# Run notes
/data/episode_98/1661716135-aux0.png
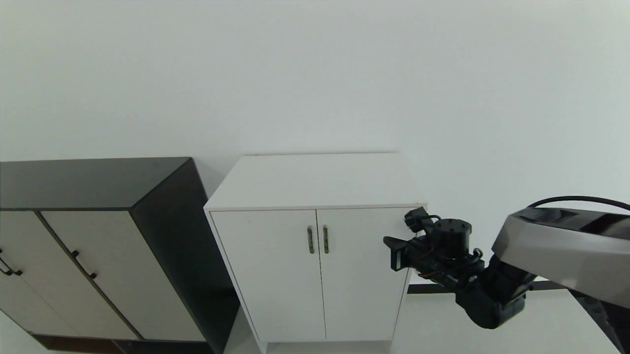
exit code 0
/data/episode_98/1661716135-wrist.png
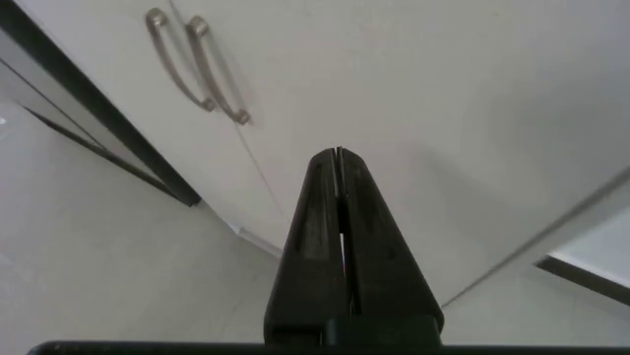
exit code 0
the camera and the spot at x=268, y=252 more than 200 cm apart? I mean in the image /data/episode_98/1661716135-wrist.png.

Nope

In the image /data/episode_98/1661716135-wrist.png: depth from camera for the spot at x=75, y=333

90.3 cm

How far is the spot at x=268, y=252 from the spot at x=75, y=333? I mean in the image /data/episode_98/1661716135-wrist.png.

58.9 cm

